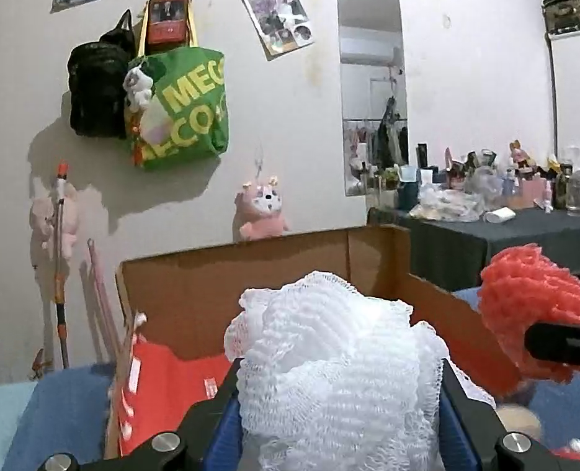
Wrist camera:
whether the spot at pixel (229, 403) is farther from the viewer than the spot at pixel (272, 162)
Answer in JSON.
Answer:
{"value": false}
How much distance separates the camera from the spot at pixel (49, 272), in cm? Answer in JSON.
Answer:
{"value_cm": 120.2}
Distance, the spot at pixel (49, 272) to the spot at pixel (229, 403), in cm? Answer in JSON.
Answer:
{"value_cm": 141.5}
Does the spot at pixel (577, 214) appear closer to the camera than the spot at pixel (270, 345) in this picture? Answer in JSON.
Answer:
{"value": false}
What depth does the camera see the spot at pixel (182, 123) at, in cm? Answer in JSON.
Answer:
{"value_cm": 111.3}
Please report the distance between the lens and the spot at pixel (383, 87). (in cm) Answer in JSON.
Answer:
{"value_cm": 143.5}
